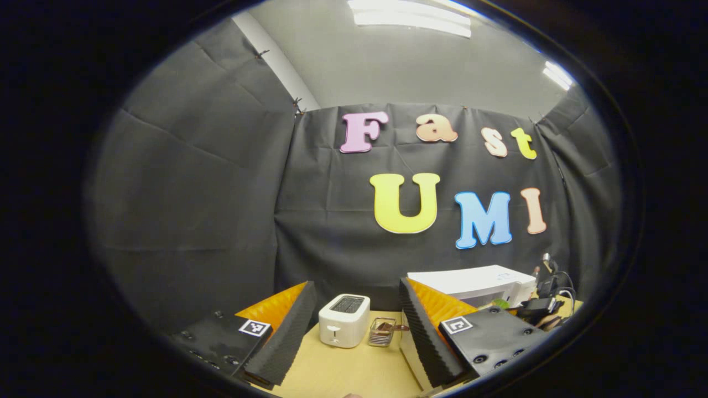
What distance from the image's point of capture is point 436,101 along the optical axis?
6.342ft

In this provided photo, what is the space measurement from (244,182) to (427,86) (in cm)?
243.4

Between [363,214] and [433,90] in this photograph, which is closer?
[363,214]

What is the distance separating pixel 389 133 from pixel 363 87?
1661mm

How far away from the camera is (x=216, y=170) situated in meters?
0.525

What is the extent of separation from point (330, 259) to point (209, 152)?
29.73 inches

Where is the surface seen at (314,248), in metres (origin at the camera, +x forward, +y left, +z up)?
(0.817, 0.197, -0.254)

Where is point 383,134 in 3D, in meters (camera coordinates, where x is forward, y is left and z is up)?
(0.992, -0.173, 0.468)

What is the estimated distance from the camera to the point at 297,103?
3.890ft

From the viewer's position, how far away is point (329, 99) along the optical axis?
89.29 inches

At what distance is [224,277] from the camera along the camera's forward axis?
494 mm

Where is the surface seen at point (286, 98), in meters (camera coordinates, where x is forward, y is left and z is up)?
(0.941, 0.462, 0.799)

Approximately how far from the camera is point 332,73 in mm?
1737

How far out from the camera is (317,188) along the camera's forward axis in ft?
3.001

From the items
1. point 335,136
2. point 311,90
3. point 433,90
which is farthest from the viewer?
point 311,90

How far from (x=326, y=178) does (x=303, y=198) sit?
17.2cm

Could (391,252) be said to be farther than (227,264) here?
Yes

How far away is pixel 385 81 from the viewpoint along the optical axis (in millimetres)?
1802

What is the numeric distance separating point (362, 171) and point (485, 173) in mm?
718

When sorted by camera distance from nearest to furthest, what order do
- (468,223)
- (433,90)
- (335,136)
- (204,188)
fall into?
(204,188) < (468,223) < (335,136) < (433,90)

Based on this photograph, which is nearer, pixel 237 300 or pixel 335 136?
pixel 237 300

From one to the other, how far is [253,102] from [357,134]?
661 mm

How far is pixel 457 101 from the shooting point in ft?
5.900
